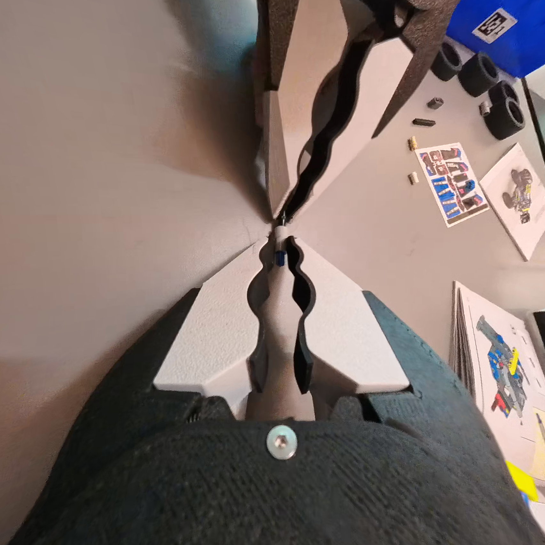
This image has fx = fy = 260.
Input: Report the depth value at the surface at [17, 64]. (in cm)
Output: I'd estimate 12.0 cm.
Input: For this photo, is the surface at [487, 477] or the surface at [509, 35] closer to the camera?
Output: The surface at [487, 477], it seems.
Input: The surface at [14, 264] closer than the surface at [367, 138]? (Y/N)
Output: Y
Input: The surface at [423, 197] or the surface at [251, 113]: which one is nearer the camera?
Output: The surface at [251, 113] is closer to the camera.
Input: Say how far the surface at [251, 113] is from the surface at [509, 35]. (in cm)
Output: 40.6 cm or so.
